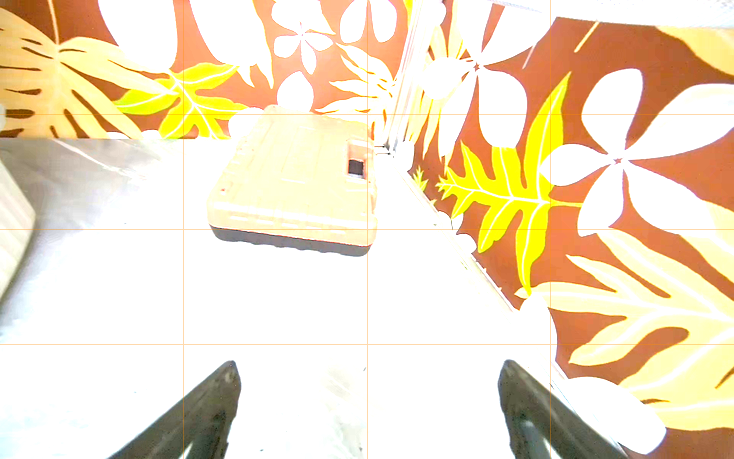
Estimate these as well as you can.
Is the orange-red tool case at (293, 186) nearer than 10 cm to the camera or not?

no

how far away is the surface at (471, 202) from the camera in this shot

43.2 cm

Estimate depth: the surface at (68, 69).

35.3 cm

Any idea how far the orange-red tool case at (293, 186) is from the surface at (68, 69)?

36.1 cm

